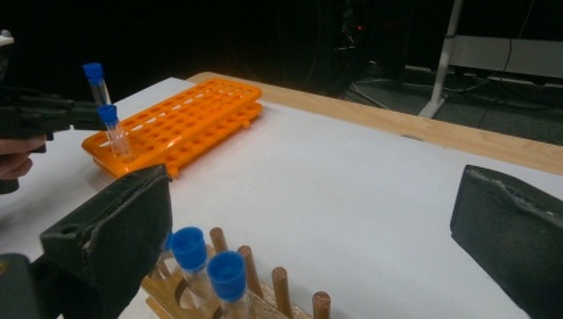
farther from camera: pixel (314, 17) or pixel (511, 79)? Pixel (511, 79).
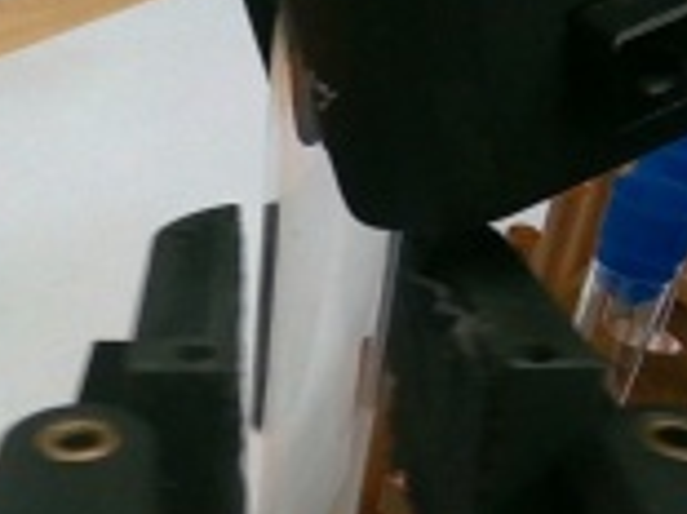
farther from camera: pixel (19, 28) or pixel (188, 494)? Pixel (19, 28).
